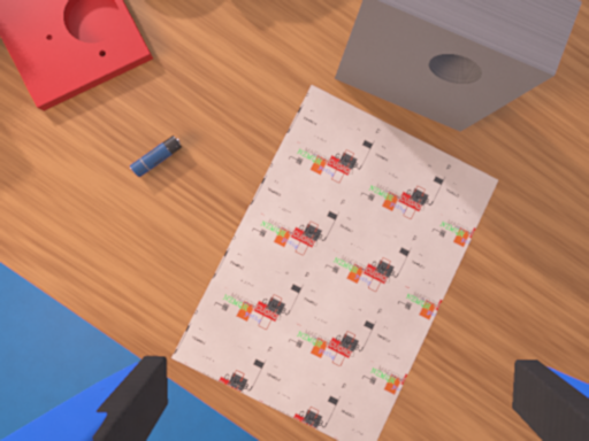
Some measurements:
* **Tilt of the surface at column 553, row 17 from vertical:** 90 deg
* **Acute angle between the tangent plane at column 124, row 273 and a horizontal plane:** 0 deg
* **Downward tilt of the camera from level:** 86 deg
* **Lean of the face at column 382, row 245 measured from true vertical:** 90 deg
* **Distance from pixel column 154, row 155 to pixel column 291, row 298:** 18.6 centimeters
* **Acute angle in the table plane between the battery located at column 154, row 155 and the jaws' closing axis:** 37 deg
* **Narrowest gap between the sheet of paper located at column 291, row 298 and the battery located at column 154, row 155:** 8.2 centimeters
